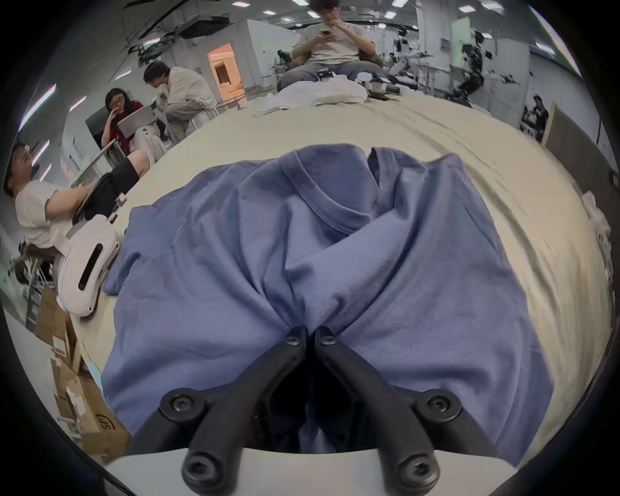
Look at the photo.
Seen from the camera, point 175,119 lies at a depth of 1.06 m.
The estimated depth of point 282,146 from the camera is 0.27 m.
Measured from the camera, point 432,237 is 0.13 m away.
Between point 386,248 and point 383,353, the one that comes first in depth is point 383,353.
